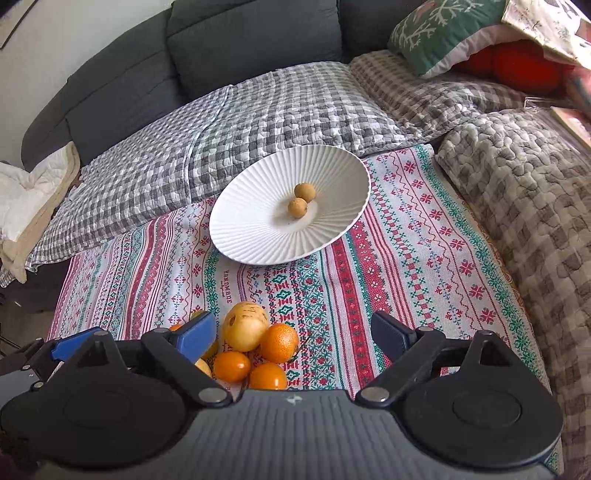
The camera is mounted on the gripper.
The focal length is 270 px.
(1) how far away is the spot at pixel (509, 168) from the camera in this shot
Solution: 22.7 centimetres
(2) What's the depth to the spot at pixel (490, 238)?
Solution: 25.7 centimetres
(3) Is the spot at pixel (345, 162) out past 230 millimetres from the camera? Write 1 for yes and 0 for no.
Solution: 1
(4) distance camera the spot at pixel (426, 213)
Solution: 29.6 centimetres
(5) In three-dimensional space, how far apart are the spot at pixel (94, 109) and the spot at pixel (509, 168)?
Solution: 126.5 centimetres
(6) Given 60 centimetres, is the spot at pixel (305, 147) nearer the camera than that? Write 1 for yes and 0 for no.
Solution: 1
